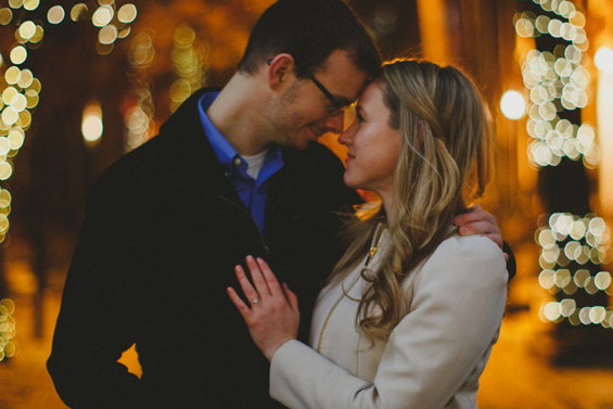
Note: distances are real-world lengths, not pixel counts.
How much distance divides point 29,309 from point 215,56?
12369 millimetres

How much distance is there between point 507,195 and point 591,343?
5.95m

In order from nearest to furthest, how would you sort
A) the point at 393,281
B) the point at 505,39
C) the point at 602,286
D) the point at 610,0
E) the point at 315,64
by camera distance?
the point at 393,281, the point at 315,64, the point at 602,286, the point at 610,0, the point at 505,39

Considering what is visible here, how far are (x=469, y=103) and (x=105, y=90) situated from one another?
611 inches

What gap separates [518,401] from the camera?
24.9 ft

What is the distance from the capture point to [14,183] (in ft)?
37.3

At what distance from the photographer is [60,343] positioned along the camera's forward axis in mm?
2519

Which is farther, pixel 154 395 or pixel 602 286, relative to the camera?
pixel 602 286

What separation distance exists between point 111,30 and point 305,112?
1133 cm

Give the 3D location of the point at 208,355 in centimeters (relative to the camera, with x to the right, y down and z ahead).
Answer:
(-27, 42, 254)

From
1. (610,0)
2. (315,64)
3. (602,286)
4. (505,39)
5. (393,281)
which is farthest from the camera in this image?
(505,39)

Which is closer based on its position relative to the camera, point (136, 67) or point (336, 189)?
point (336, 189)

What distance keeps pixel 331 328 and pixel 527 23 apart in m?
8.88

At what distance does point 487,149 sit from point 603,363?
710 cm

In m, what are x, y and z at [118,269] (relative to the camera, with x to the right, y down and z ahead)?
(-0.53, 0.18, 2.54)

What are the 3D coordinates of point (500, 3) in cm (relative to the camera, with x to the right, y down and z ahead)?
(522, -539, 2405)

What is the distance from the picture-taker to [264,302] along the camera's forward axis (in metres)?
2.43

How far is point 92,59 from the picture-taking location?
14.7 m

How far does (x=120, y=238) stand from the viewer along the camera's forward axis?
100 inches

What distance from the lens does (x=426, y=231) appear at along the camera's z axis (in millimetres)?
2401

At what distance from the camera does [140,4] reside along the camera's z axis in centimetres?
1601

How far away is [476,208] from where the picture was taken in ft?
8.37

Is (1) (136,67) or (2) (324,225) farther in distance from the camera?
(1) (136,67)
